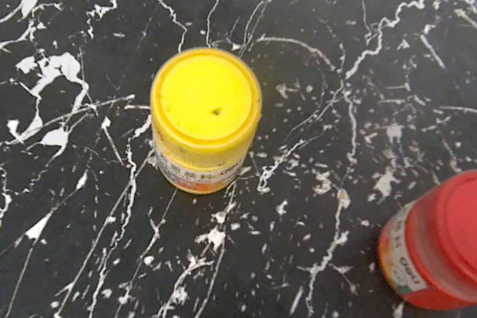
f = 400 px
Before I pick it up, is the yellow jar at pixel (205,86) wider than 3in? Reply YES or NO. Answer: NO.
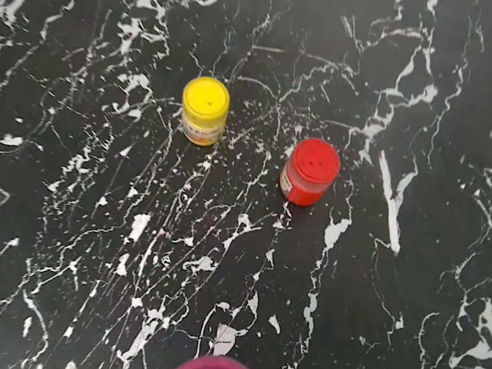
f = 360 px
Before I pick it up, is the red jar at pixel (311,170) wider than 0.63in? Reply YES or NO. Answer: YES.
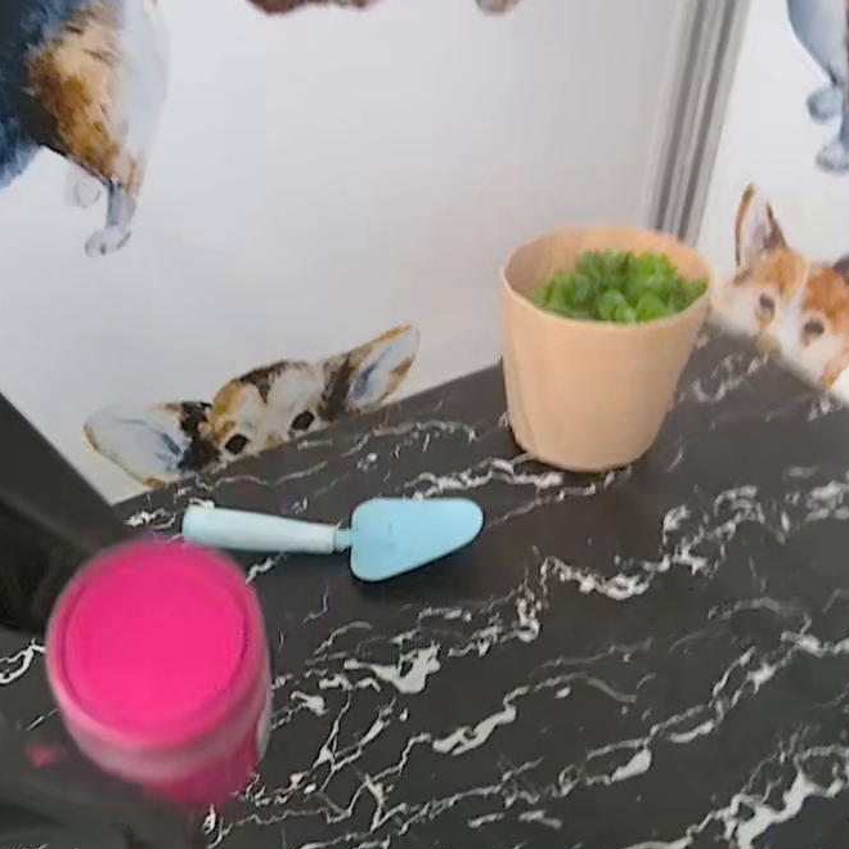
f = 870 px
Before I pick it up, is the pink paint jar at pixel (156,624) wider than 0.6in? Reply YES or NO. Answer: YES.
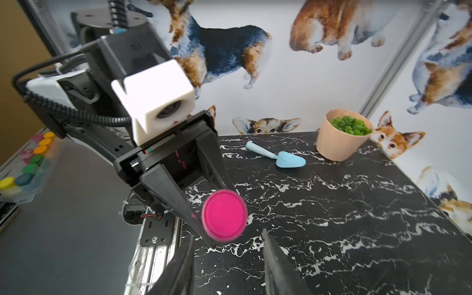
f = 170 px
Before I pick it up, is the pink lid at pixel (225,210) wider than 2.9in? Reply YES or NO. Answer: NO.
